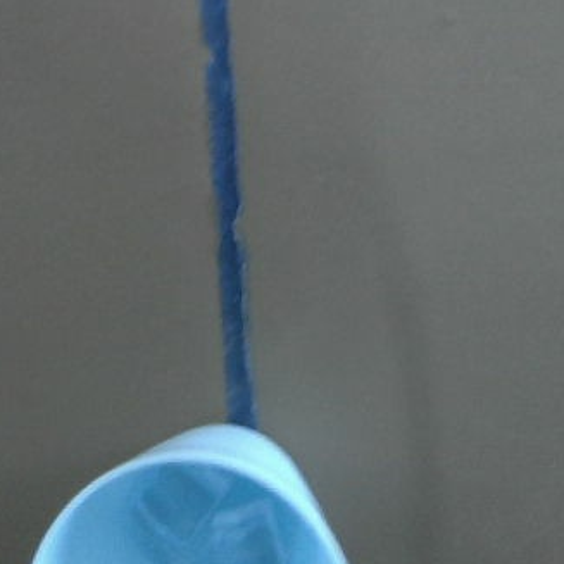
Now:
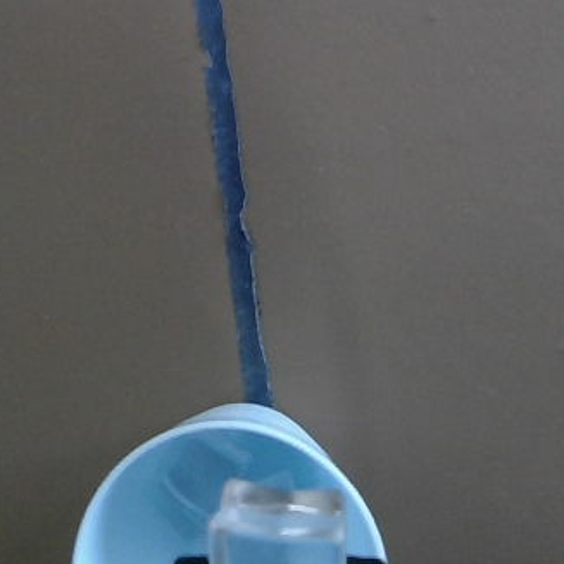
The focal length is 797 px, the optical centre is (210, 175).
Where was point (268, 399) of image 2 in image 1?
[251, 420]
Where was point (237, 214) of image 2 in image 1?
[230, 223]
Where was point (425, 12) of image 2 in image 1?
[442, 15]
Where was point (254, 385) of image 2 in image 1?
[238, 405]
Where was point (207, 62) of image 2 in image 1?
[209, 59]
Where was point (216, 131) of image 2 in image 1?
[214, 132]
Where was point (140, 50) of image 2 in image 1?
[139, 43]
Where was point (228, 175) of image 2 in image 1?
[225, 178]
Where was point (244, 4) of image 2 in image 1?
out of view
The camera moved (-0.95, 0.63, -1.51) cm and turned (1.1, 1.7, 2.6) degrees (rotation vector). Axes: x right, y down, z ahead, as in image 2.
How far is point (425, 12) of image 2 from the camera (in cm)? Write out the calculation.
In image 1: (442, 15)
Lens distortion: small
Without the rotation = (442, 15) rotated by (-1.1, -1.7, -2.6) degrees = (409, 22)
Parallax in x = 409 - 425 = -16 px
Pixels from centre = 409 - 210 = 199 px
Depth = (focal length * move right - pixels from centre * move ahead) / parallax = (797 * (-0.95) - 199 * (-1.51)) / (-16) = (-757.15 - (-300.49)) / (-16) = -456.66 / (-16) = 28.5 cm
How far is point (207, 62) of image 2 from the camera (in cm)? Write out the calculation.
In image 1: (209, 59)
Lens distortion: small
Without the rotation = (209, 59) rotated by (-1.1, -1.7, -2.6) degrees = (180, 75)
Parallax in x = 180 - 207 = -27 px
Pixels from centre = 180 - 210 = -30 px
Depth = (focal length * move right - pixels from centre * move ahead) / parallax = (797 * (-0.95) - (-30) * (-1.51)) / (-27) = (-757.15 - 45.3) / (-27) = -802.45 / (-27) = 29.7 cm
